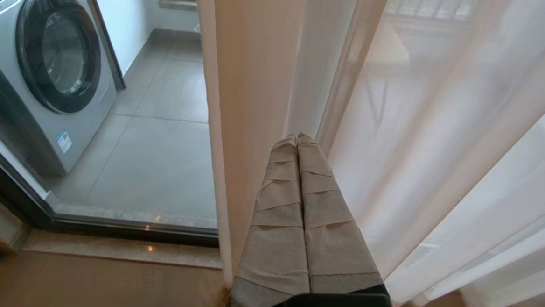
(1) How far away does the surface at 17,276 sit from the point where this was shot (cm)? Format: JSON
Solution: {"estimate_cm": 104.7}
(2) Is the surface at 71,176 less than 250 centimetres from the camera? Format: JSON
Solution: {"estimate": true}
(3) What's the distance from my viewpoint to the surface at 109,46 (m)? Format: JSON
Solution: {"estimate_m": 1.429}
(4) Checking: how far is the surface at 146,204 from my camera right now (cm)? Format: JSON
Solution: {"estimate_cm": 125.9}
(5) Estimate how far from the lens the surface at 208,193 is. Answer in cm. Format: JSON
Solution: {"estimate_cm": 127.1}
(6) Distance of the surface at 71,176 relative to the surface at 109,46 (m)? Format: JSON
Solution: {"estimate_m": 0.635}
